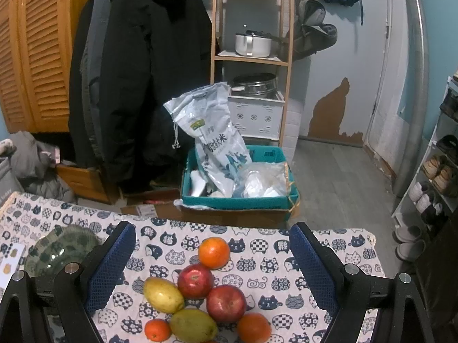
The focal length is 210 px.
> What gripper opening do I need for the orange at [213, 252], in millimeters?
62 millimeters.
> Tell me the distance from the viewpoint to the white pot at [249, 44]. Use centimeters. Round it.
69 centimeters.
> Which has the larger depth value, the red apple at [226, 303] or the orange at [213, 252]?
The orange.
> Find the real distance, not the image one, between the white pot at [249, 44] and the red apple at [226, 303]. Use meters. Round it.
0.80 meters.
